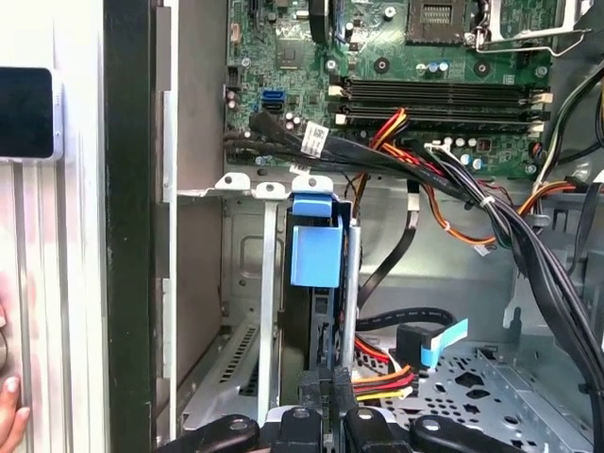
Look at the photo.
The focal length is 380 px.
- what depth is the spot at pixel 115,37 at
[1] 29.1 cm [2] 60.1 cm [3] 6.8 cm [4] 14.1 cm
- 4
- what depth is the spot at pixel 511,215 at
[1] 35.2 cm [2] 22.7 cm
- 2
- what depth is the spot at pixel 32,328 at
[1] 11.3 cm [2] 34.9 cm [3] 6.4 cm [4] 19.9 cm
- 2
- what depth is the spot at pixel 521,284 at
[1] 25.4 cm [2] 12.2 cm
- 1
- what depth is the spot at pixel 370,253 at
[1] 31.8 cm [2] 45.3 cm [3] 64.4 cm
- 1
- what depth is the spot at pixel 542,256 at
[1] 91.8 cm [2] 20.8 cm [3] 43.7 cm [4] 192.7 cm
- 2
